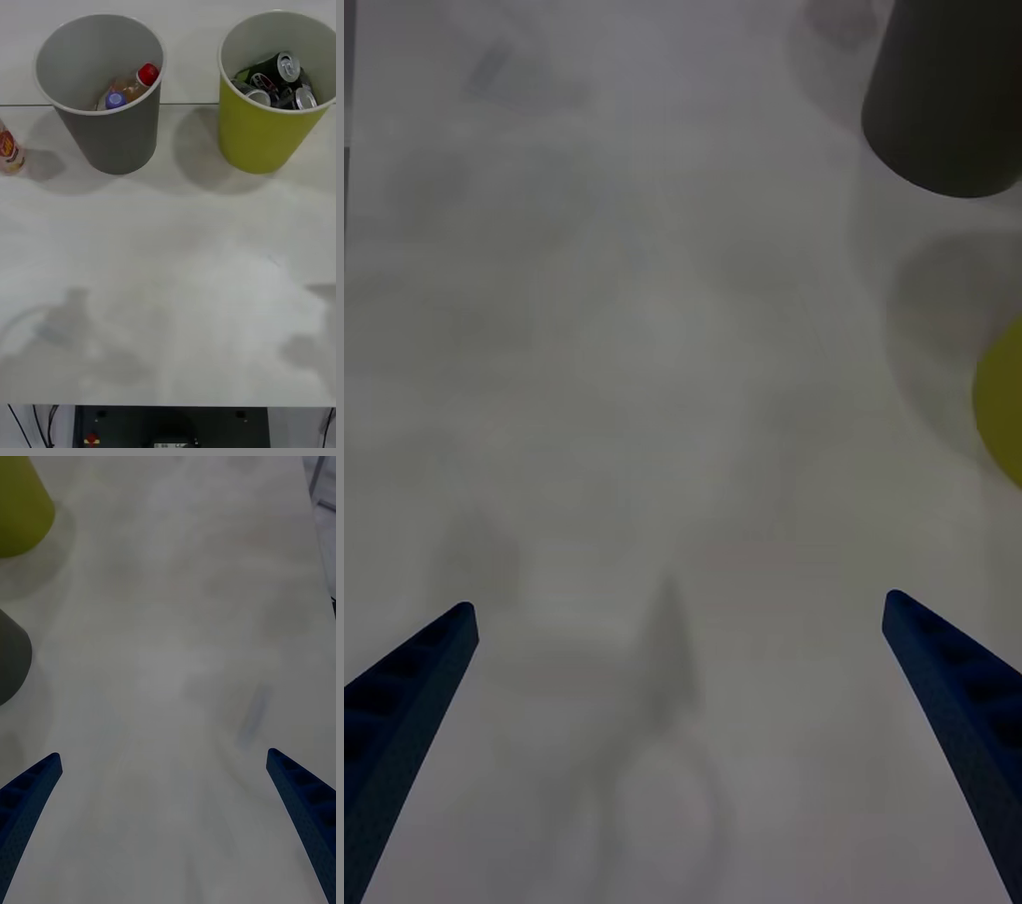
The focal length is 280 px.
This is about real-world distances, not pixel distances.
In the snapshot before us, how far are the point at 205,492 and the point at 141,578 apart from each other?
19.3 centimetres

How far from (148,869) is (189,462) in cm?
63.0

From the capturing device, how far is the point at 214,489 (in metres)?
0.457

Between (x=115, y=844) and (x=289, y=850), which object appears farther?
(x=115, y=844)

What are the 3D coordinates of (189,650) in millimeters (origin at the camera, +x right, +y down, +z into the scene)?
(30, -42, 376)

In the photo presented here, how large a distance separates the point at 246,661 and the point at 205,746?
120 millimetres

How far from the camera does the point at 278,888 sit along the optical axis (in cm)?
27.6

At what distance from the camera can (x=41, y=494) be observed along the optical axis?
0.470 m

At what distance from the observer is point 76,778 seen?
352mm

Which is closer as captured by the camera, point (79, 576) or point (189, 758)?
point (189, 758)

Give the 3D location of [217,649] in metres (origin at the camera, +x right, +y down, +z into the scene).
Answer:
(0.067, -0.043, 0.369)

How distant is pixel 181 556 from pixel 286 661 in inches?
8.96

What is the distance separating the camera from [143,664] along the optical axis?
0.383 metres

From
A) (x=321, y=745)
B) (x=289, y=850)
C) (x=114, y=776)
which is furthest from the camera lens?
(x=114, y=776)

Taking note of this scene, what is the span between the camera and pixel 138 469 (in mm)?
505

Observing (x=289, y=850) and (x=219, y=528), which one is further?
(x=219, y=528)

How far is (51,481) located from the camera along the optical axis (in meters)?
0.543

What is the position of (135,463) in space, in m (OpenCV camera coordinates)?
(-0.059, -0.410, 0.511)

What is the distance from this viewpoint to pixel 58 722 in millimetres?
380

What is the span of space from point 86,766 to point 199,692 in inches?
6.86

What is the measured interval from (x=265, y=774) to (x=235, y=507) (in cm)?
40.5

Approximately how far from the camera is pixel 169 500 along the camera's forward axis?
468mm

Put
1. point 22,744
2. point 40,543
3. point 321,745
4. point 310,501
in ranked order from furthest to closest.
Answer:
point 40,543
point 310,501
point 22,744
point 321,745
